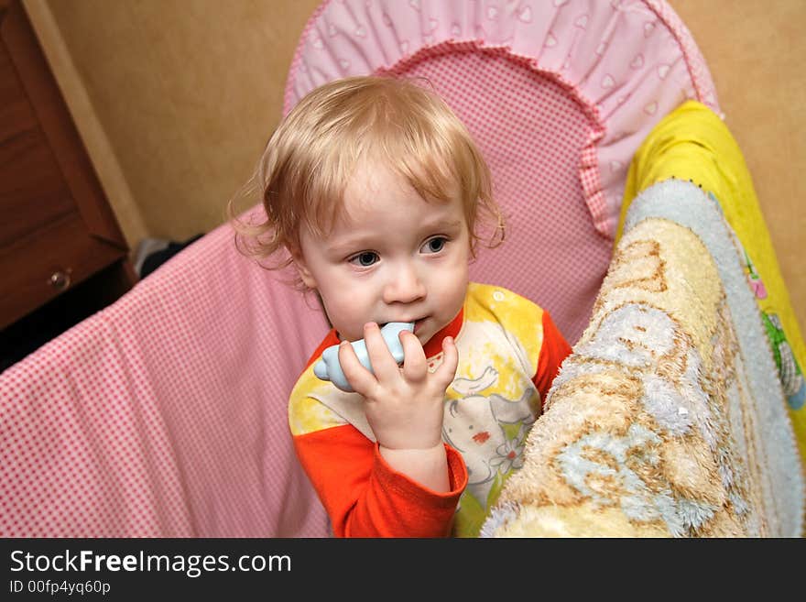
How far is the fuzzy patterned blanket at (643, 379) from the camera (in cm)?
54.5
